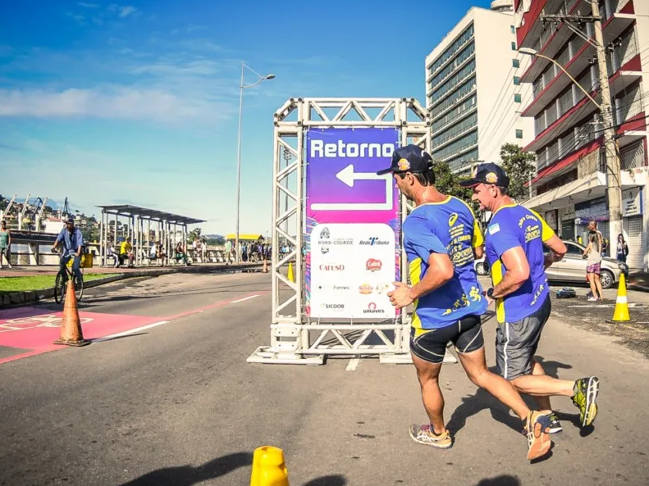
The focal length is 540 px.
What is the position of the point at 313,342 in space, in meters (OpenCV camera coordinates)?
(-0.15, 1.49, 8.13)

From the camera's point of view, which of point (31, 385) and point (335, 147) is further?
point (335, 147)

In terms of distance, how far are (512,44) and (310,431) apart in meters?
85.6

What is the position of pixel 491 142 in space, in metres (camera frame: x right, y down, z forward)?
(23.99, -14.51, 77.32)

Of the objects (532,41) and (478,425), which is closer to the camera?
(478,425)

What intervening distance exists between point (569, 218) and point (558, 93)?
10208 millimetres

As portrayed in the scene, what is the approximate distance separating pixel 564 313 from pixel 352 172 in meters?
7.39

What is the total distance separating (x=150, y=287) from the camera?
19479mm

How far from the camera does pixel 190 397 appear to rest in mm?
5038

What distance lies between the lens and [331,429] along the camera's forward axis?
164 inches

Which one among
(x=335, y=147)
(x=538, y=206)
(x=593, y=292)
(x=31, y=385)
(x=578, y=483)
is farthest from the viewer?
(x=538, y=206)

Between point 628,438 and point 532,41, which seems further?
point 532,41

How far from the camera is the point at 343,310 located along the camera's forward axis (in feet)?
22.2

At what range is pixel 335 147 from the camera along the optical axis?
22.5 feet

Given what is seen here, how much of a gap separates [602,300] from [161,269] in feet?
76.9

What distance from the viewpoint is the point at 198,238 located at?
5249cm

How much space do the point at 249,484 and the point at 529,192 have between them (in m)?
50.9

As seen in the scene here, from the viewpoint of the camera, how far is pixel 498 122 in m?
76.9

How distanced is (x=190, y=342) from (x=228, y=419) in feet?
12.7

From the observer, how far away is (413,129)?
6950 mm

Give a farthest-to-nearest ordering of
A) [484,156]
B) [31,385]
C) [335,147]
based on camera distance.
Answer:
1. [484,156]
2. [335,147]
3. [31,385]

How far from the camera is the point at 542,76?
46987mm

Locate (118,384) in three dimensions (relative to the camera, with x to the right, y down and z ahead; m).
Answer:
(-2.03, 1.41, 5.49)
